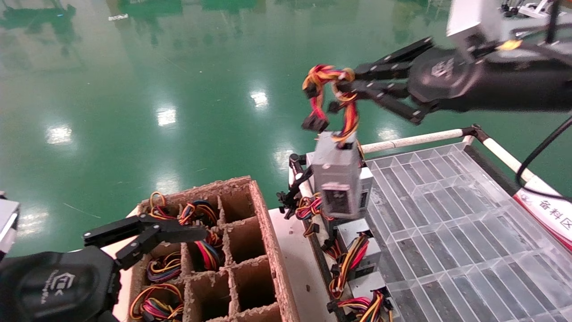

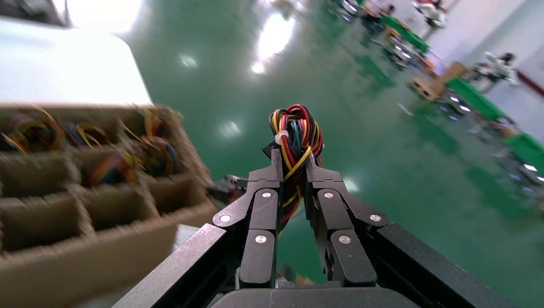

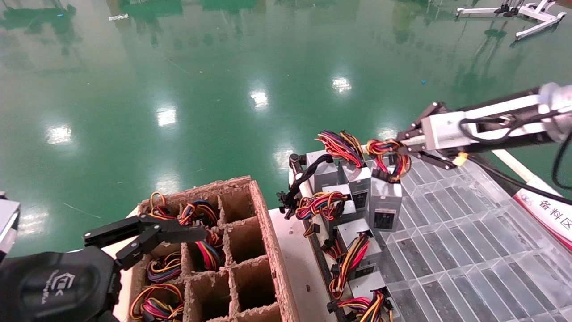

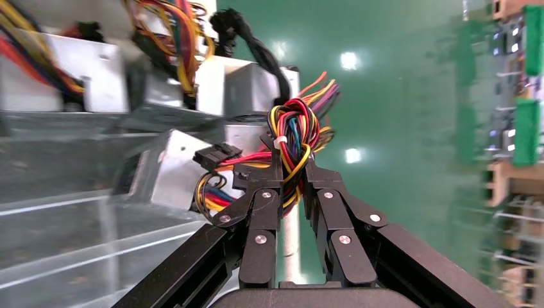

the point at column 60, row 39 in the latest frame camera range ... 231 mm.
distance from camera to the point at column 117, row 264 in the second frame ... 435 mm.
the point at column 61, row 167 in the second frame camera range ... 448 mm.
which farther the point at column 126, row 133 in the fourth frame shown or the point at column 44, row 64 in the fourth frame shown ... The point at column 126, row 133 in the fourth frame shown.
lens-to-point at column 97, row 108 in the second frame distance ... 517 mm.
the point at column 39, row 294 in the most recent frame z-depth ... 337 mm.
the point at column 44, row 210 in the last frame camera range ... 336 mm.
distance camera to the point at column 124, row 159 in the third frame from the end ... 476 mm.
